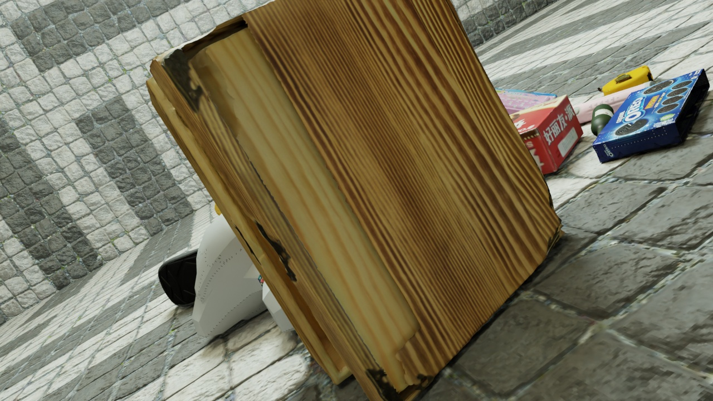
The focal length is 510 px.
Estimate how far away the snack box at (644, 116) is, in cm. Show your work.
Opposite edges: (597, 135), (703, 102)
Actual size ~ 12.2 cm
Size in pixels = sqrt((703 - 597)**2 + (135 - 102)**2) = 111 px
Depth = focal length * actual size / size in pixels = 510 * 12.2 / 111 = 56.1 cm
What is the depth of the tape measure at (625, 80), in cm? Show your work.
Opposite edges: (597, 89), (650, 72)
Actual size ~ 7.7 cm
Size in pixels = sqrt((650 - 597)**2 + (89 - 72)**2) = 56 px
Depth = focal length * actual size / size in pixels = 510 * 7.7 / 56 = 70.1 cm
